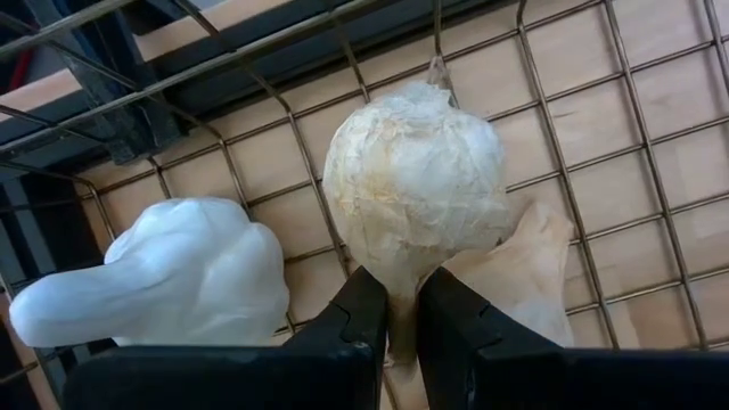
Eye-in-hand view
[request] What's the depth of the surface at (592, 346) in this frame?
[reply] 5.3 in or so.
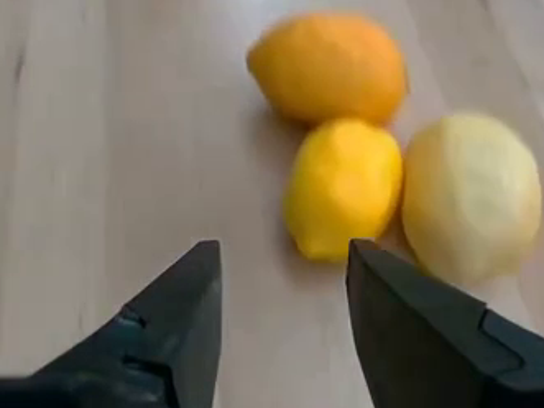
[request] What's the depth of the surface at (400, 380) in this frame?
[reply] 3.3 in or so.
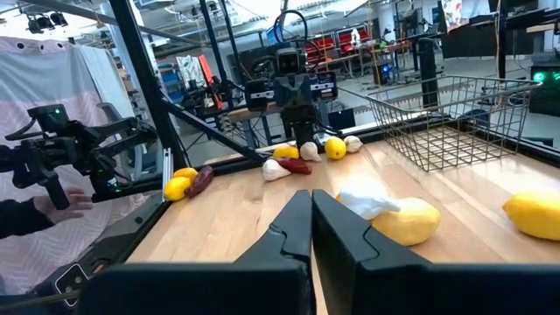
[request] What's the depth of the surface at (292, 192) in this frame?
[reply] 22.6 in or so.
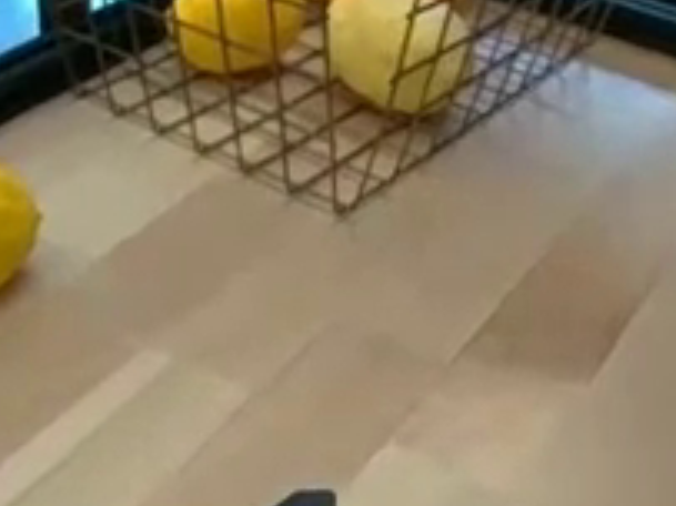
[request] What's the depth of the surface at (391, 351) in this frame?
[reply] 15.3 in or so.
